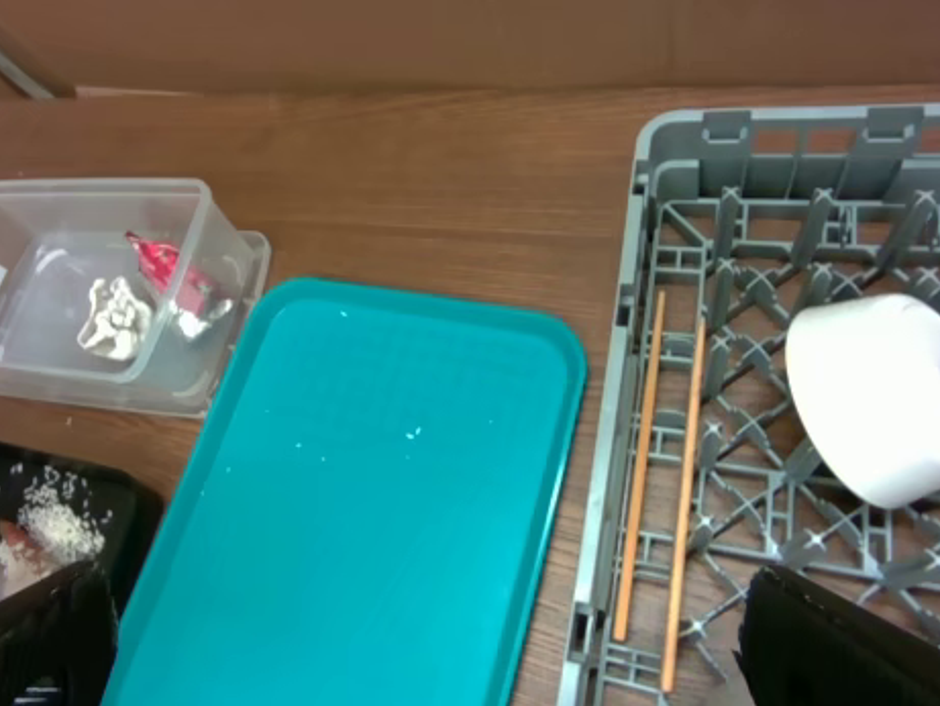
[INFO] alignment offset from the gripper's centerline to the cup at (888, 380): Right 23 centimetres; down 8 centimetres.
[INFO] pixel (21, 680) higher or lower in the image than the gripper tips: Lower.
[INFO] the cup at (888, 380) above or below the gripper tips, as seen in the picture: Above.
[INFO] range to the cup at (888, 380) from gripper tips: 33 centimetres.
